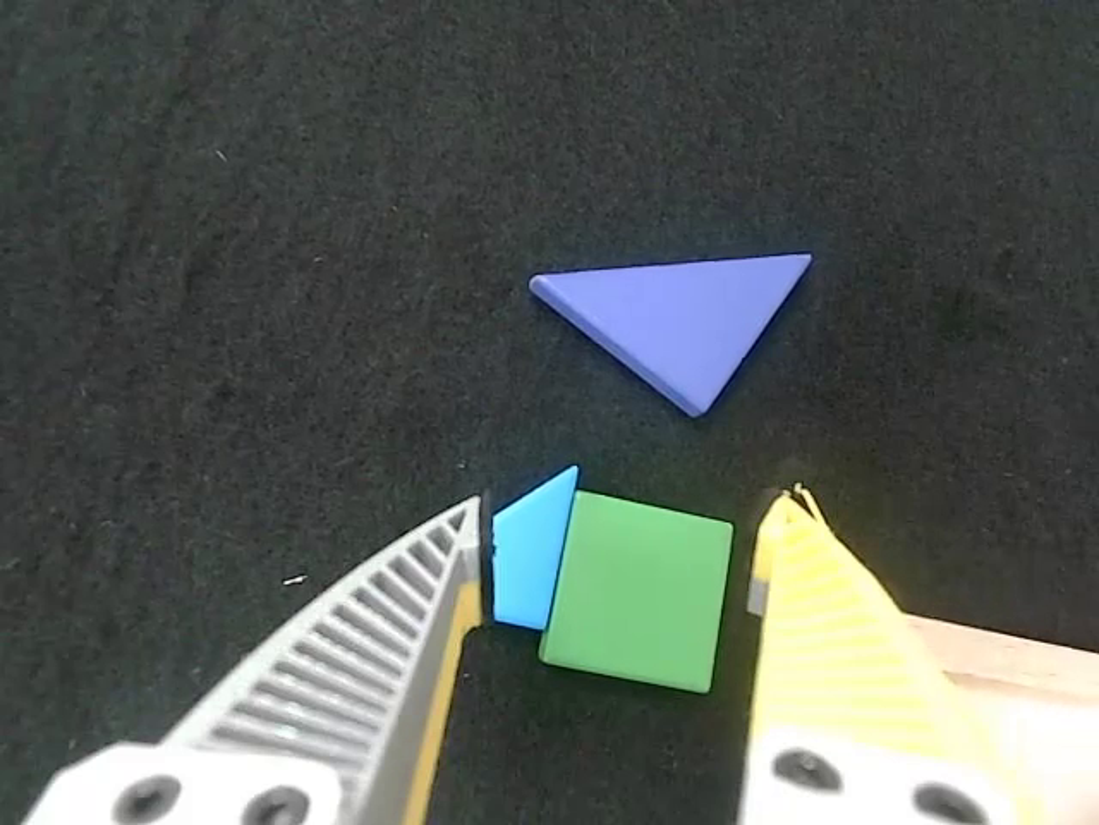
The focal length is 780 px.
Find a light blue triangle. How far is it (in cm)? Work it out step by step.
Position in the image: (534, 554)
Edges: (509, 625), (538, 487)
Size in the image = sqrt((538 - 509)^2 + (625 - 487)^2) = 141 px
True size: about 2.7 cm
Distance from the camera = focal length * true size / size in the image = 780 * 2.7 / 141 = 14.9 cm
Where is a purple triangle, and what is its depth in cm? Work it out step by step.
Position in the image: (684, 318)
Edges: (669, 263), (681, 410)
Size in the image = sqrt((681 - 669)^2 + (410 - 263)^2) = 147 px
True size: about 3.2 cm
Distance from the camera = focal length * true size / size in the image = 780 * 3.2 / 147 = 17.0 cm
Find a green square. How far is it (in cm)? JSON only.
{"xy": [639, 590], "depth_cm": 15.7}
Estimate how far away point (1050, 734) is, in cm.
17.3
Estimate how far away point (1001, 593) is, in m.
0.178
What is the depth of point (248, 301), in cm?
16.4
